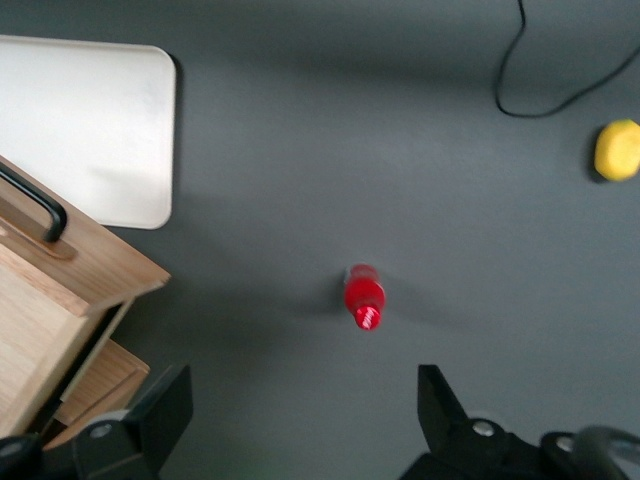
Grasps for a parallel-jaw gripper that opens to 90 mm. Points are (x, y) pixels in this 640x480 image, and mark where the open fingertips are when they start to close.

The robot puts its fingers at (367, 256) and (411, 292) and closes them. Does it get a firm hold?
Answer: No

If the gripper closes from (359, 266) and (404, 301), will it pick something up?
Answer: No

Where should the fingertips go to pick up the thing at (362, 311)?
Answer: [[338, 324], [393, 292]]

